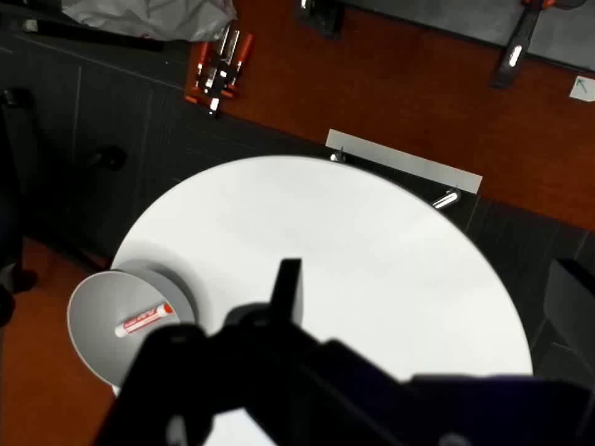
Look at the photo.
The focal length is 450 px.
**Question:** Quick one: depth of pixel (x=22, y=78)? Report lengths in centimeters.
**Answer:** ~149.6 centimetres

**Question:** What is the depth separation between pixel (x=393, y=295) and pixel (x=308, y=111), the farther of the two? Report lengths in centimeters.
**Answer:** ~79.9 centimetres

**Question:** What's the depth of pixel (x=564, y=318) in this frame? Report lengths in centimeters.
**Answer:** ~14.0 centimetres

**Question:** Need depth of pixel (x=163, y=44) from the camera. Report lengths in centimeters.
**Answer:** ~132.8 centimetres

